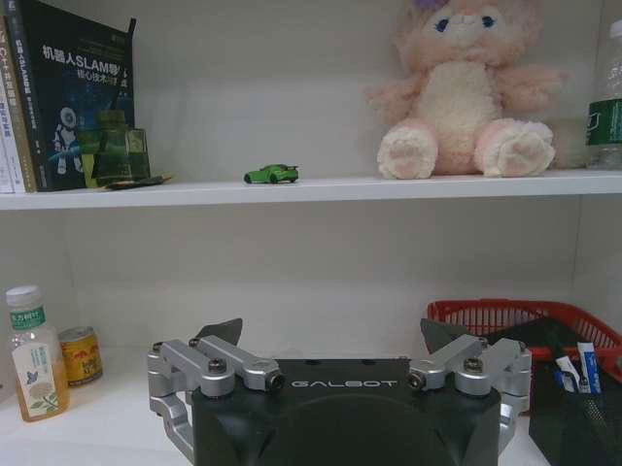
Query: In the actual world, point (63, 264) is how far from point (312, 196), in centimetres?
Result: It's about 60.6 cm.
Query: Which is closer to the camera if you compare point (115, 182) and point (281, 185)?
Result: Point (281, 185) is the nearer one.
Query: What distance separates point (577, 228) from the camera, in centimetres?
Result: The camera is 63.6 cm from point (577, 228).
